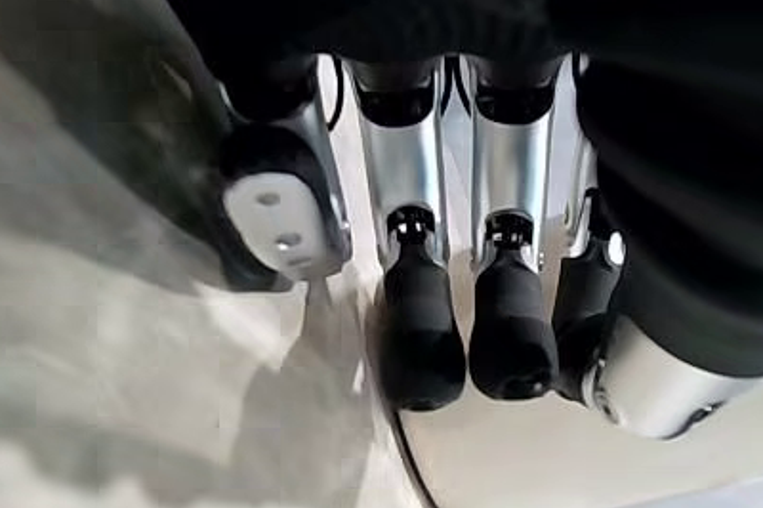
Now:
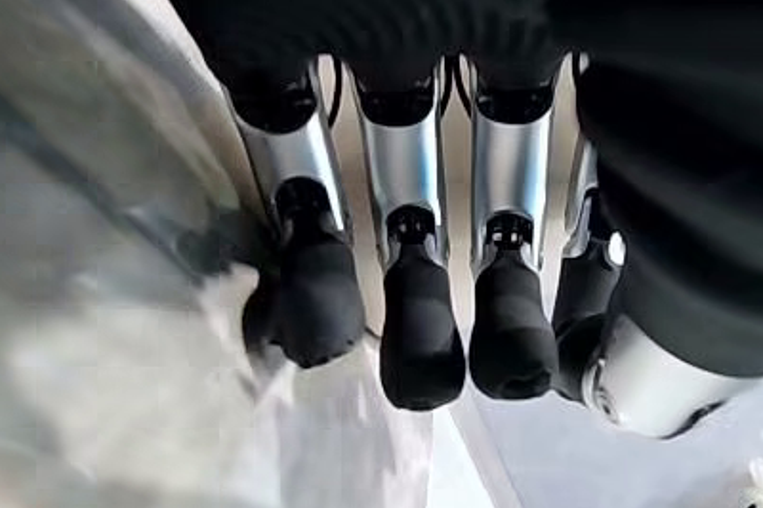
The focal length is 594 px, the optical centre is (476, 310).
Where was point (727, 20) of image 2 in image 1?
on the gripper
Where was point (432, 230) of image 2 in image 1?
on the gripper
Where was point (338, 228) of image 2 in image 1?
on the gripper
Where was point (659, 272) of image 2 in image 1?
on the gripper
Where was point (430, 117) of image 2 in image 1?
on the gripper
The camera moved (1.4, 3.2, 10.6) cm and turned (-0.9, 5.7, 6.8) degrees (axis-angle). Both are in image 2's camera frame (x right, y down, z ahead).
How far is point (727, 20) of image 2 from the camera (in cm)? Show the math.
In image 1: it moves with the camera, so can't triangulate
Depth by eye ≈ 4.9 cm
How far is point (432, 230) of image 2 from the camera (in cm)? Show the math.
In image 1: it moves with the camera, so can't triangulate
Depth by eye ≈ 13.7 cm
